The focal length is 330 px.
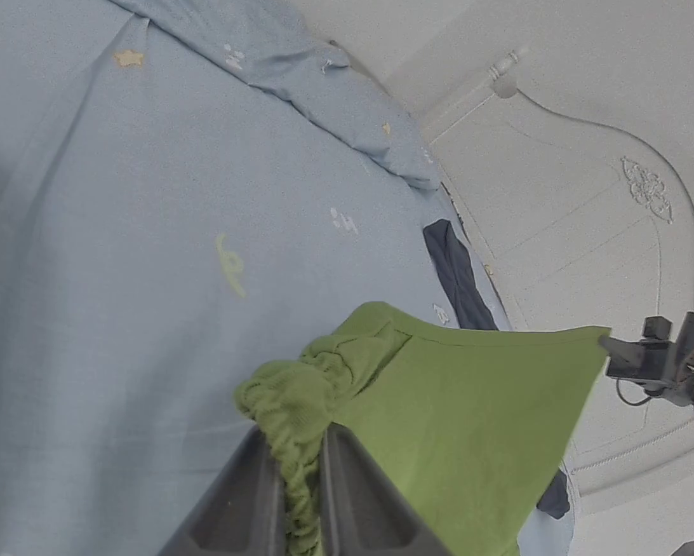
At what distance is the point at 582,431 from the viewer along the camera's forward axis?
0.773m

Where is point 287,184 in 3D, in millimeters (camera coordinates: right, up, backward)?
(-64, 102, -348)

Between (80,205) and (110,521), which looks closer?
(110,521)

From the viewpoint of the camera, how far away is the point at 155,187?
0.666 ft

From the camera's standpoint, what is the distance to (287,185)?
0.348m

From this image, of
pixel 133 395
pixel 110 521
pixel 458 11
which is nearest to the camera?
pixel 110 521

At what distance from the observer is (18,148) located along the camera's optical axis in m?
0.126

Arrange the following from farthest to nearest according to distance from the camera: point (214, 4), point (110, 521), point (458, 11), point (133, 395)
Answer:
point (458, 11)
point (214, 4)
point (133, 395)
point (110, 521)

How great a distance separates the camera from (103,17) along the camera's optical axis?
0.227m

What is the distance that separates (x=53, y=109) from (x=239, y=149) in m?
0.180

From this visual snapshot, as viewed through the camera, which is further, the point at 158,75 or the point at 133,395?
the point at 158,75

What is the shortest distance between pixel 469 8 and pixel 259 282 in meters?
1.831

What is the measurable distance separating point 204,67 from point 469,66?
4.406ft

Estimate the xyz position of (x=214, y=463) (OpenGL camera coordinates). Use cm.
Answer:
(-6.6, -9.9, -15.2)

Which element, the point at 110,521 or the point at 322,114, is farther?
the point at 322,114

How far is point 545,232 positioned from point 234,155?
96.3 centimetres

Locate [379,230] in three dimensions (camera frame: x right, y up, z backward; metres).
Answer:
(0.048, 0.069, -0.486)

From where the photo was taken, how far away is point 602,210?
0.831 m

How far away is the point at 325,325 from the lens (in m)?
0.283

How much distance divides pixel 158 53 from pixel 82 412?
36.0cm

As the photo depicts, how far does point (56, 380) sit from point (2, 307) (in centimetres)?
4.2

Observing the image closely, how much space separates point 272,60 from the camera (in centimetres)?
42.5

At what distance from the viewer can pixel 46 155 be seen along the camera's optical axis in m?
0.140
